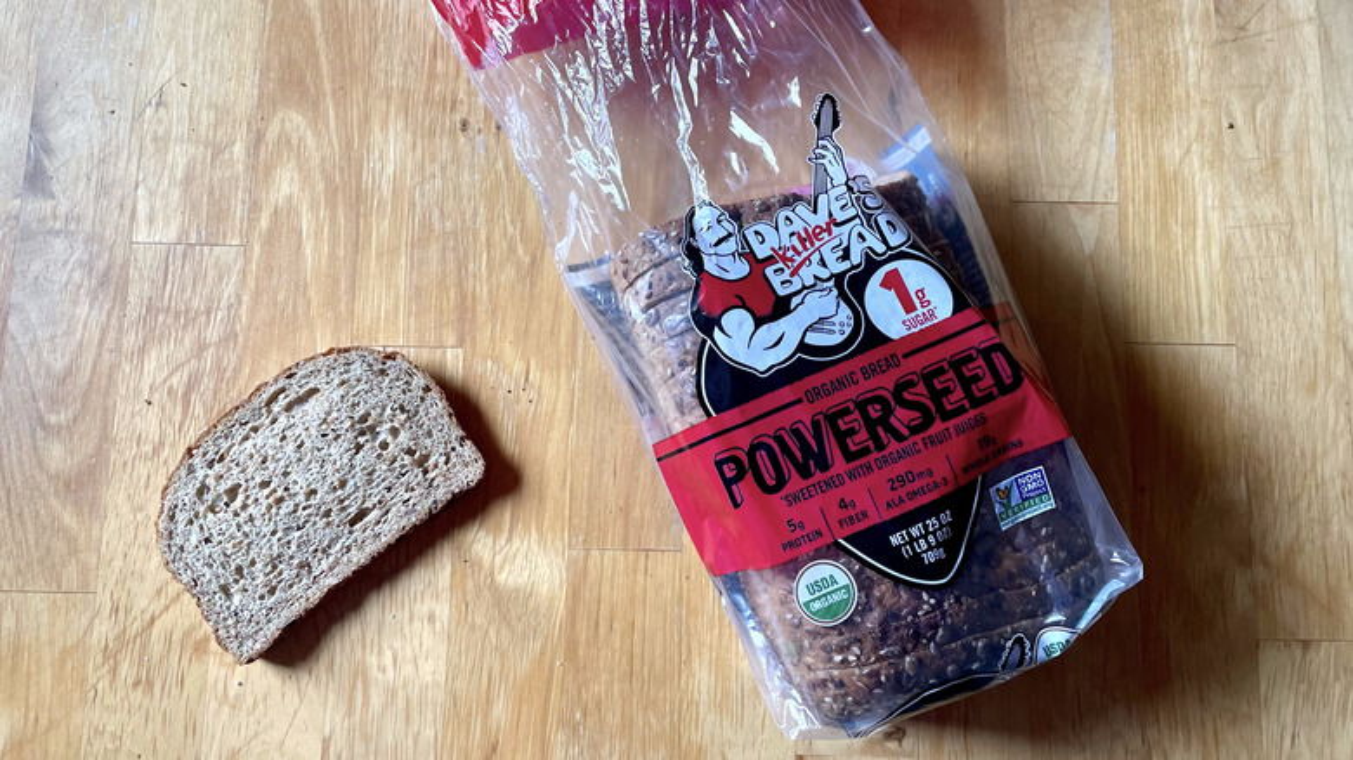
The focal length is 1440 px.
* **distant one of the loaf of bread in bag near (x=887, y=608), the slice of bread near (x=309, y=488):** the slice of bread
* **width (the loaf of bread in bag near (x=887, y=608)):** 129 millimeters
* **the slice of bread near (x=309, y=488) length:** 131 millimeters
